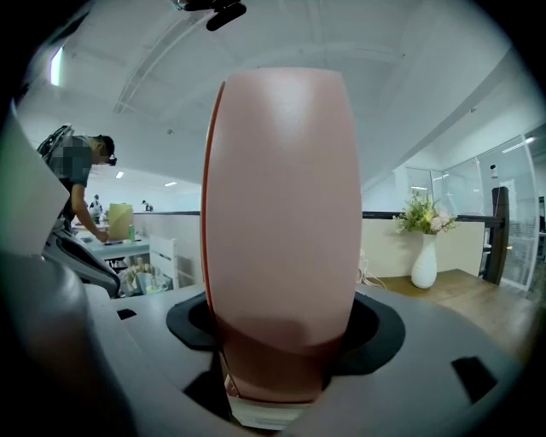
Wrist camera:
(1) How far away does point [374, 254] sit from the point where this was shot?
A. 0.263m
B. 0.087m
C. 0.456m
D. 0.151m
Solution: C
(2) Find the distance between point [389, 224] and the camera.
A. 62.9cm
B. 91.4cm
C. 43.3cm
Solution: C
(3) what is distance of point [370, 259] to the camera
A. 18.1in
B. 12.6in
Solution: A
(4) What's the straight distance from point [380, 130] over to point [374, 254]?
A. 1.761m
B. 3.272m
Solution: B
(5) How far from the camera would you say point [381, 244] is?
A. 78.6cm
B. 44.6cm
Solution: B
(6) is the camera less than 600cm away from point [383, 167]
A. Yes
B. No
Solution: A
